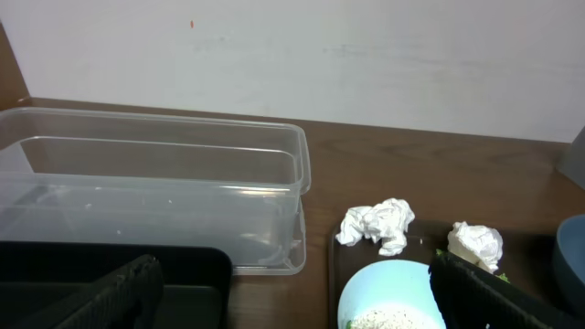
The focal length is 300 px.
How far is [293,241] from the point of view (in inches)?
12.65

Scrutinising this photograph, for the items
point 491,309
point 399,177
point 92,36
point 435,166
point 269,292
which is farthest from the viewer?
point 92,36

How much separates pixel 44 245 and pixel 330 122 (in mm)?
493

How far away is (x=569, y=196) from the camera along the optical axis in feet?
1.470

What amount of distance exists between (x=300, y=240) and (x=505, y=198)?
322 mm

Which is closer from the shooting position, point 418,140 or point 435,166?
point 435,166

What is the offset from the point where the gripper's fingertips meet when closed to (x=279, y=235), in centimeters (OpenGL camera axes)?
(-1.2, -2.8, -16.6)

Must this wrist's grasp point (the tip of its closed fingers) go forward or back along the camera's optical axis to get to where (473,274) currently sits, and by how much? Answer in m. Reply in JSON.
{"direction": "back", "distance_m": 0.020}

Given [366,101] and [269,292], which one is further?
[366,101]

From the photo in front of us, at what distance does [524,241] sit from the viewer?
0.347 metres

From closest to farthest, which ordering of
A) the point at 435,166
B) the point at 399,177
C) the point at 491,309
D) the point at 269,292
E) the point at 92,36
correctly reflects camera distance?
the point at 491,309
the point at 269,292
the point at 399,177
the point at 435,166
the point at 92,36

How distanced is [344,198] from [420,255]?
0.118 m

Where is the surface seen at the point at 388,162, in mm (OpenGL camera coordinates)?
(156, 6, -496)

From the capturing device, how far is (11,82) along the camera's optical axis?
56.0cm

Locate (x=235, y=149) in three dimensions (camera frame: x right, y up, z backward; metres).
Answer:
(-0.070, 0.019, -0.353)

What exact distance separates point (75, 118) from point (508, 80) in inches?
27.75

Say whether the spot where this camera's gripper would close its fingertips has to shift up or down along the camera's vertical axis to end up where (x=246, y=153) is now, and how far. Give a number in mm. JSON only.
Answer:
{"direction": "up", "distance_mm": 48}

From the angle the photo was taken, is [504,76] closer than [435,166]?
No

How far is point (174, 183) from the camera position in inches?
8.93

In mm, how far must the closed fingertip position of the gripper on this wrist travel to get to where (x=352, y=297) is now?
166

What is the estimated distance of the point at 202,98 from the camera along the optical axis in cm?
59.8

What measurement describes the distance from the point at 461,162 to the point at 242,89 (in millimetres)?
425

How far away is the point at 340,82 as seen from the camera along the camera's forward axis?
0.574 metres

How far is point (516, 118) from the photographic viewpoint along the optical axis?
0.599 metres

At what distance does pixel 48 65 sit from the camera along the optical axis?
0.572 metres

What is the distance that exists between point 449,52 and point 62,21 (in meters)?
0.705

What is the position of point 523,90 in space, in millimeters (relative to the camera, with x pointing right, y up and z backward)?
(444, 145, -570)
